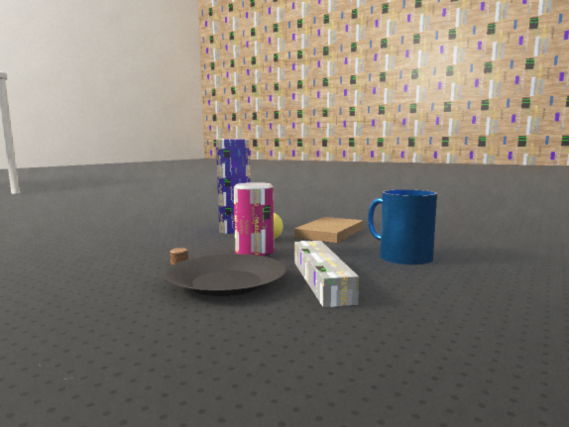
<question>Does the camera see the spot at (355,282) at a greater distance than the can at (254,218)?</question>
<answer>No</answer>
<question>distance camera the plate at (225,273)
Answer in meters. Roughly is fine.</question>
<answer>0.61</answer>
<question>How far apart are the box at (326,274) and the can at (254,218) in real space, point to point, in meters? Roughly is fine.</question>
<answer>0.22</answer>
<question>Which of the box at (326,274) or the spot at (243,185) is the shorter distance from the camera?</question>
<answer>box at (326,274)</answer>
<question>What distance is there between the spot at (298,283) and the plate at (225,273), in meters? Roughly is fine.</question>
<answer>0.11</answer>
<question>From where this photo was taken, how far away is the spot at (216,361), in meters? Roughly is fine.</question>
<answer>0.37</answer>
